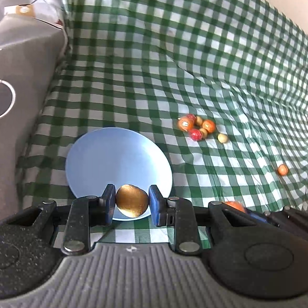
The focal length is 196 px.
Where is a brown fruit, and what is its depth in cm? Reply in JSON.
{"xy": [131, 204], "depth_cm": 12.8}
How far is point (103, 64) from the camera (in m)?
0.592
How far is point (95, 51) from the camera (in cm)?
59.0
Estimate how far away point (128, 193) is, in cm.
13.0
